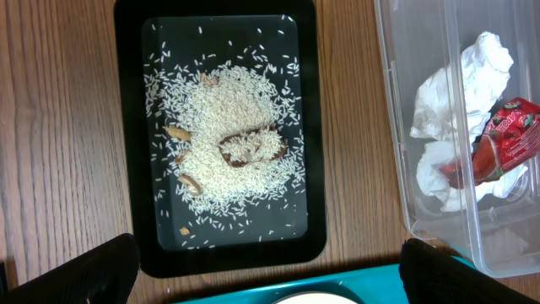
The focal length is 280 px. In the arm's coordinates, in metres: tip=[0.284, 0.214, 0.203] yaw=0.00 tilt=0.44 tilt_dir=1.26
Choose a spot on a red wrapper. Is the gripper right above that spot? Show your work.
Red wrapper: at (509, 146)
Spot straight below the gripper: (242, 176)
Error right in the image ~ 0.292 m
Error up in the image ~ 0.037 m
Image right, in the arm's axes = (cos(yaw), sin(yaw)) = (cos(0.00), sin(0.00)) = (1.000, 0.000)
Image up, in the arm's axes = (-sin(yaw), cos(yaw)) = (0.000, 1.000)
Move = error right * image right + error up * image up = 0.292 * (1.000, 0.000) + 0.037 * (0.000, 1.000) = (0.292, 0.037) m
Goal = tip + move = (0.284, 0.214) + (0.292, 0.037) = (0.576, 0.251) m
Distance to move = sqrt(0.292**2 + 0.037**2) = 0.294 m
Lined up (within 0.02 m)? 0.294 >= 0.02, so no
